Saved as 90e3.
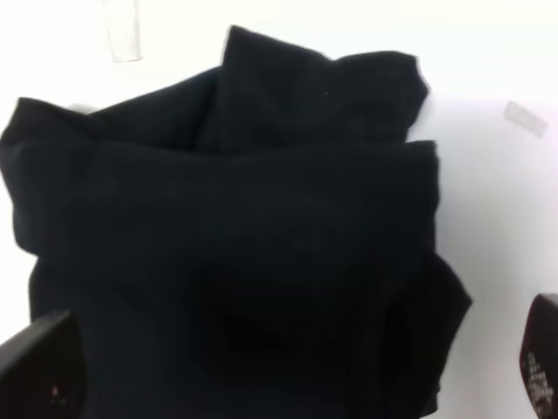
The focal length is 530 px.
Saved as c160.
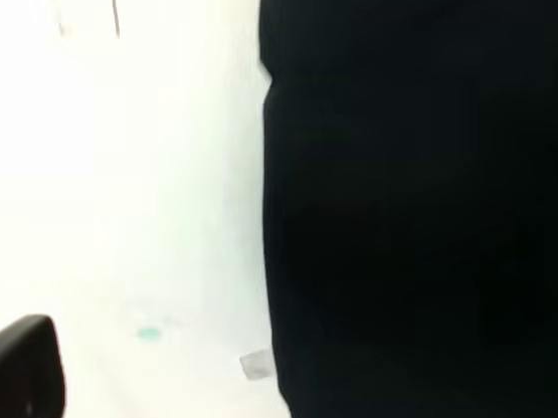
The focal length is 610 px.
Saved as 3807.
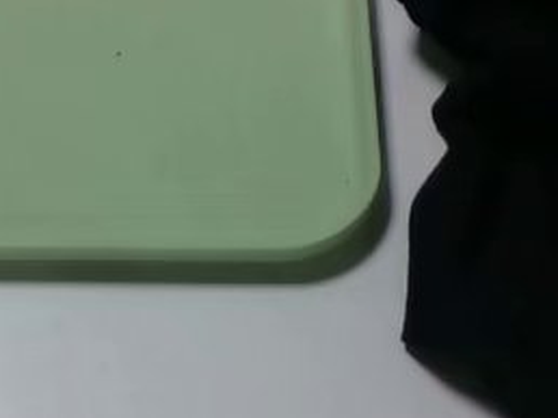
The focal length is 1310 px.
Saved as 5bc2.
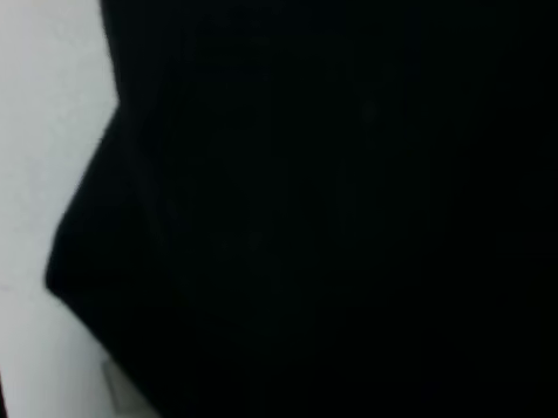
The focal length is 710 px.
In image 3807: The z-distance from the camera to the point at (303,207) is 426 millimetres.
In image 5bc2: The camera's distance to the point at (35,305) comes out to 161 millimetres.
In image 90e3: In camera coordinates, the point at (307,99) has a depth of 289 millimetres.
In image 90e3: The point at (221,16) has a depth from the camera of 279 millimetres.
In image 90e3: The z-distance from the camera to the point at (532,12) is 321 millimetres.
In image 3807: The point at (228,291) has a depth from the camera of 409 millimetres.
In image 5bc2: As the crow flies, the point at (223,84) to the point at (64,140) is 37 millimetres.
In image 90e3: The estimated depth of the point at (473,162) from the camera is 318 millimetres.
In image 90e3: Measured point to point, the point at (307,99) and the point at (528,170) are 148 millimetres apart.
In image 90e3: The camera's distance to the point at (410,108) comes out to 301 millimetres.
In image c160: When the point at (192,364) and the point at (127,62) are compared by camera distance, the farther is the point at (192,364).
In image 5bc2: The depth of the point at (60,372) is 164 millimetres.
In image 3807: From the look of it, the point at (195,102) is 447 millimetres from the camera.
